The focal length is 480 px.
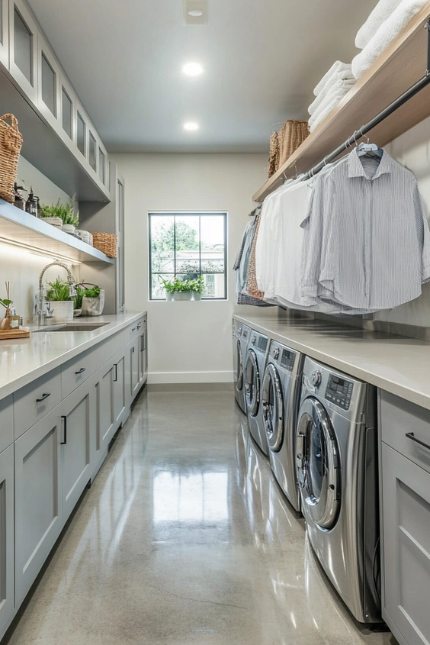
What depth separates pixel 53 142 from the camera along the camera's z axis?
9.89ft

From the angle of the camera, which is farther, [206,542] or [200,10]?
[200,10]

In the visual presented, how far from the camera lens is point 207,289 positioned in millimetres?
6018

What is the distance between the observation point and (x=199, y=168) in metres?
5.79

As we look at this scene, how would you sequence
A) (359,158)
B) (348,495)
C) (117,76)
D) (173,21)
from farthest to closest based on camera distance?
(117,76) > (173,21) > (359,158) > (348,495)

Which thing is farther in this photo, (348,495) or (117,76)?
(117,76)

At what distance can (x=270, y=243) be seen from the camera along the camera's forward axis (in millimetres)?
3282

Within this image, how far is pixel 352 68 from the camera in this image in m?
2.22

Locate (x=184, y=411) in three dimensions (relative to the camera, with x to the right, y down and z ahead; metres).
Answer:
(-0.30, 0.85, 4.60)

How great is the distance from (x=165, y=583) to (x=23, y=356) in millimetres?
1033

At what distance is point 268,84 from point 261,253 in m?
1.47

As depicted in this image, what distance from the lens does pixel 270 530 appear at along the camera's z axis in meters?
2.27

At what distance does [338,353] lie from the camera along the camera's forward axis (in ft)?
6.48

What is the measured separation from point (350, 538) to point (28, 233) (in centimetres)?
231

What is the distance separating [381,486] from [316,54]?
3.04 metres

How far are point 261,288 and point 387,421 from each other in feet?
6.85

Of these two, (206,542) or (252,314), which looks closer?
(206,542)

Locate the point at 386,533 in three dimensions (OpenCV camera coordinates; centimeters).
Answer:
(50, 62, 144)

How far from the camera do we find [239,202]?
19.2ft

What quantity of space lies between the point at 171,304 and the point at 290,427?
3.68 metres

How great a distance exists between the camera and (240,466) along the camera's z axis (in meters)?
3.09

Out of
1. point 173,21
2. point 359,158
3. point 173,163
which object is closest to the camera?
point 359,158

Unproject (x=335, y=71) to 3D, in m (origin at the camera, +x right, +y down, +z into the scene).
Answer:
(0.66, -1.37, 2.63)
